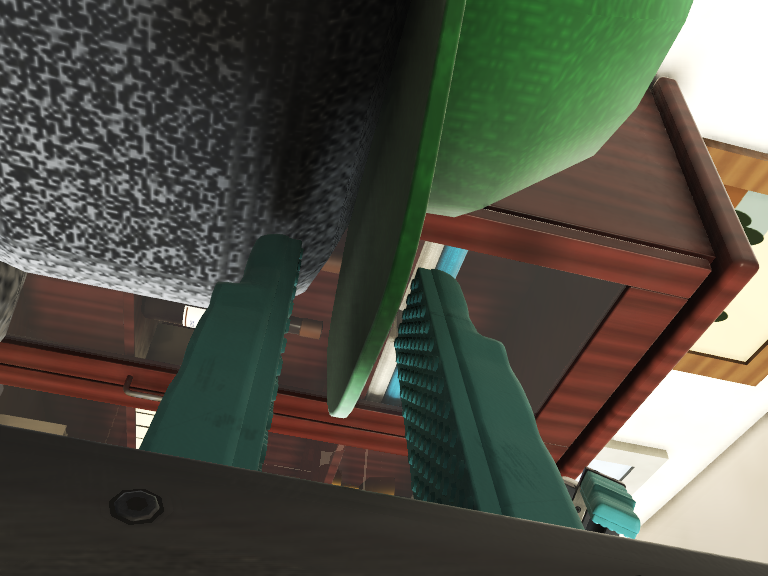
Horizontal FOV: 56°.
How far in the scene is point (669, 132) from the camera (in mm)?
1195

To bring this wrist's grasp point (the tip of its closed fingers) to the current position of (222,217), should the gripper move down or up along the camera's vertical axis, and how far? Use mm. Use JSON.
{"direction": "up", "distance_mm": 22}

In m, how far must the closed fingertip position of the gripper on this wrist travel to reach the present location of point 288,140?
0.044

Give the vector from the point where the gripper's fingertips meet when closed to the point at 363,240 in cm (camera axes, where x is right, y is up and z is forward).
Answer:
(0.3, 1.4, 0.4)

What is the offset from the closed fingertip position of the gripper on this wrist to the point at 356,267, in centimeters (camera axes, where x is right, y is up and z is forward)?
(0.1, 0.7, 0.8)

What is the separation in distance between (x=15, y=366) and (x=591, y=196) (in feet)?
3.196

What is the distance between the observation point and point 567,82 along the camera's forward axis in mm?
157

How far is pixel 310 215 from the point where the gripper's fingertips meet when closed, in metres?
0.041

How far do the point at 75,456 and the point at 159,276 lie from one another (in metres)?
0.162

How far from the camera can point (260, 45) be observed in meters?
0.168

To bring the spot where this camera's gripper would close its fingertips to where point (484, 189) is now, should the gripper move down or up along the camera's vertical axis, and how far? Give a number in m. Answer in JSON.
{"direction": "up", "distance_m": 0.027}

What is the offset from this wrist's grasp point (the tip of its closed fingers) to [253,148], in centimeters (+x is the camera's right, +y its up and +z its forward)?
(-2.6, 3.9, 0.4)

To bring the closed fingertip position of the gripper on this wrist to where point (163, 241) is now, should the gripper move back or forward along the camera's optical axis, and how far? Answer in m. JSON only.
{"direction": "forward", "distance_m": 0.027}

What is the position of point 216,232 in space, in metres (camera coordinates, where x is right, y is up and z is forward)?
(-0.049, 0.016, 0.209)

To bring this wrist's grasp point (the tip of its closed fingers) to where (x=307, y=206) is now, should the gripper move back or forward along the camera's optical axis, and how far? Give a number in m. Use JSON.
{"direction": "forward", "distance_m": 0.027}

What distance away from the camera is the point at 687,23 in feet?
4.002

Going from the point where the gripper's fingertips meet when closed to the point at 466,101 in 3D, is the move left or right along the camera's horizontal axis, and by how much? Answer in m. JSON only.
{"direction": "right", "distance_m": 0.027}

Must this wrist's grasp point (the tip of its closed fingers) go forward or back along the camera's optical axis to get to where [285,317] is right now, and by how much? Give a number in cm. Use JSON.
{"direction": "back", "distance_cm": 5.0}

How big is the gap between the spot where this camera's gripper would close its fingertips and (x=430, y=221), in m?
0.761

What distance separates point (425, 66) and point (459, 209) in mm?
71
